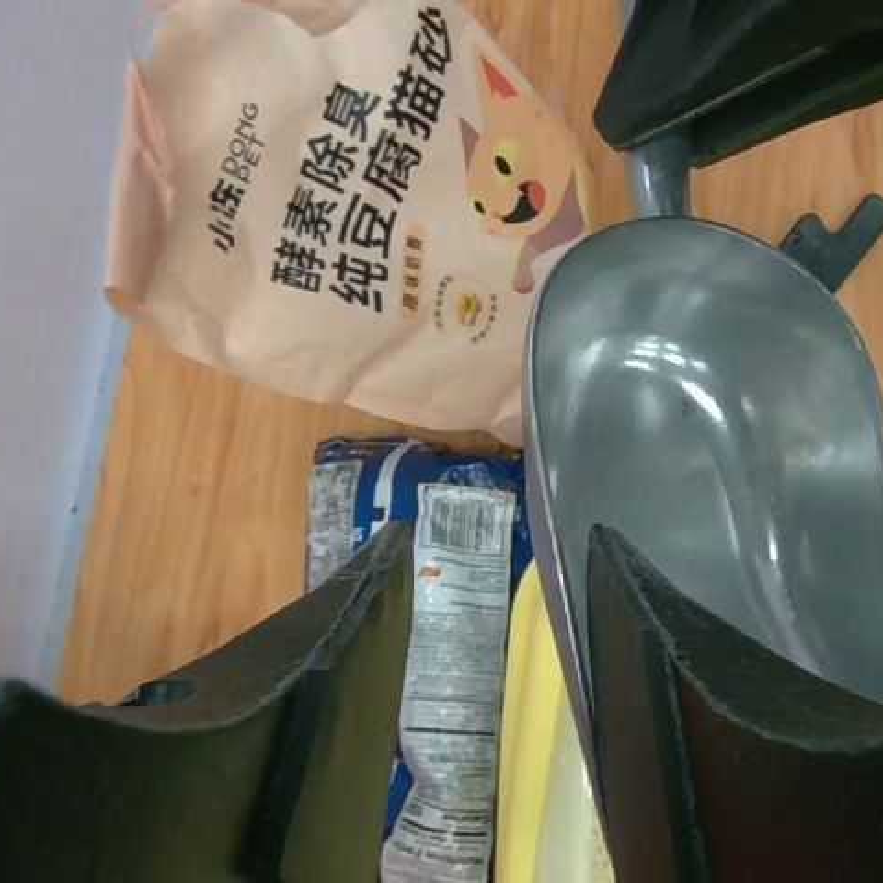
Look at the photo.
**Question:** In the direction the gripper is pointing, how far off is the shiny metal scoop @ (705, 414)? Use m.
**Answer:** Around 0.051 m forward.

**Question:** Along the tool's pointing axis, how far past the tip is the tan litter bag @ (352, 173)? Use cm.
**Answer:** It's 25.3 cm.

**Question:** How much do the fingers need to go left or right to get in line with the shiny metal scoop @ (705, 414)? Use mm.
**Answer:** 51 mm to the right, approximately.

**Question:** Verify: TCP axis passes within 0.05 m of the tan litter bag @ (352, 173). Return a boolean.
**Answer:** false

